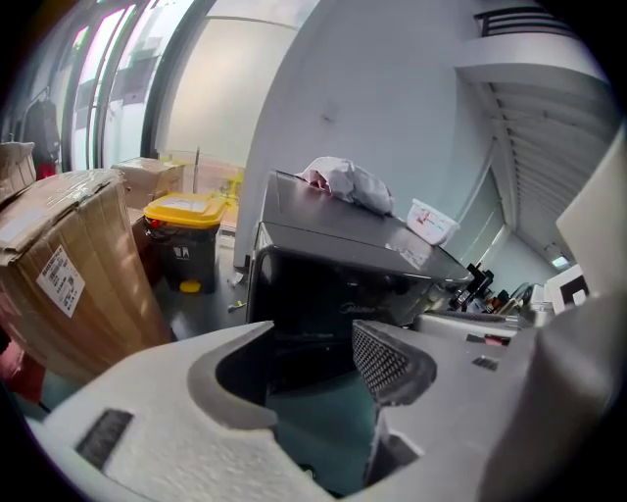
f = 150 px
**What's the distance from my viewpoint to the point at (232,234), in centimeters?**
Maybe 125.2 centimeters.

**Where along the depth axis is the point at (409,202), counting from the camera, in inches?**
The depth is 45.1 inches.

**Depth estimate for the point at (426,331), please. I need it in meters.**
0.106 meters, roughly.

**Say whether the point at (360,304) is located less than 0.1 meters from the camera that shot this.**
Nope

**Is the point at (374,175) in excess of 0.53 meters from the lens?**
Yep

